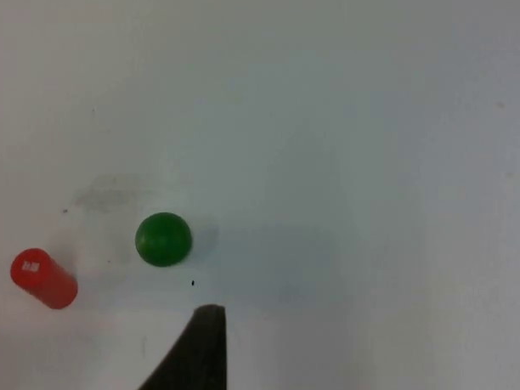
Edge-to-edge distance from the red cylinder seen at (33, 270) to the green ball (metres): 0.051 m
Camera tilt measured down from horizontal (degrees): 61°
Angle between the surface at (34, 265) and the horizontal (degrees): 2°
